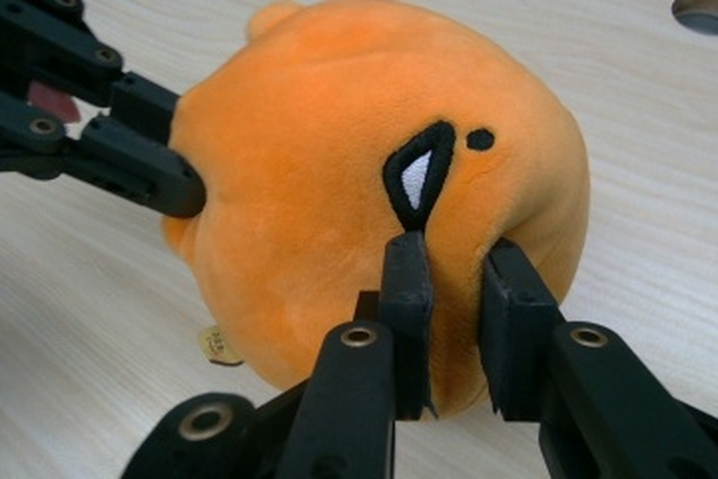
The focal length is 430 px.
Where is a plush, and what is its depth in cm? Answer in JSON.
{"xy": [369, 130], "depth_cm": 9.4}
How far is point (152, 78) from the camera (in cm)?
31.8
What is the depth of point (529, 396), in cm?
7.9
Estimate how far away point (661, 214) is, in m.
0.216
